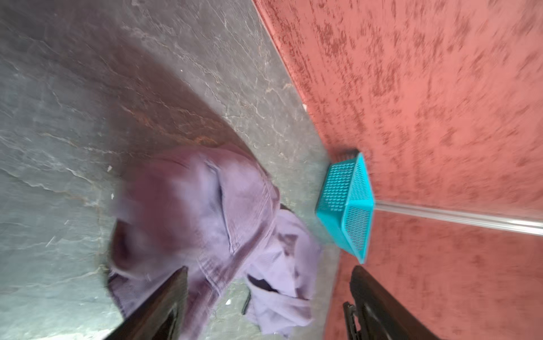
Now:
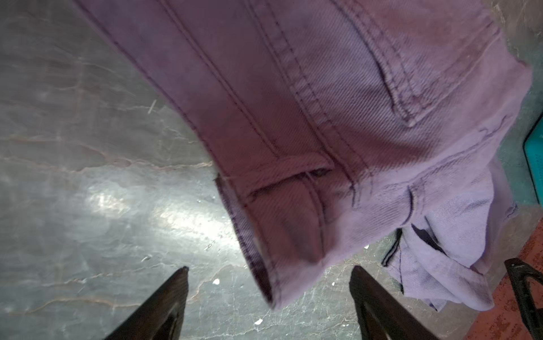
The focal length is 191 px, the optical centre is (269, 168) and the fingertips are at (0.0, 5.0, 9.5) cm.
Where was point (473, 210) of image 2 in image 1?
[277, 260]
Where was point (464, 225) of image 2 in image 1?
[277, 270]
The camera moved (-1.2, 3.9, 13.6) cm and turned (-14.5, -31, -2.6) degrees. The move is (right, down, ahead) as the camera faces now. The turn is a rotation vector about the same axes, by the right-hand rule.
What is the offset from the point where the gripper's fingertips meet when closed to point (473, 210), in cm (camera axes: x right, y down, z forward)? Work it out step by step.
In image 1: (277, 260)
Lens distortion: small
Corrected for the turn = (277, 260) rotated by (14.5, 31, 2.6) degrees = (385, 218)
Shift in x = 385 − 473 = -88 px
Pixels from centre = 385 − 269 = 116 px
Depth = (focal length × move right − pixels from centre × move ahead) ÷ shift = (191 × (-1.2) − 116 × 13.6) ÷ (-88) = (-229.2 − 1577.6) ÷ (-88) = -1806.8 ÷ (-88) = 20.5 cm
Right of the camera ≈ 22.0 cm
Down from the camera ≈ 4.3 cm
Offset = (right, down, depth) − fingertips = (22.0, 4.3, 20.5) − (0.0, 5.0, 9.5) = (22.0, -0.7, 11.0) cm
Between the fingers? no
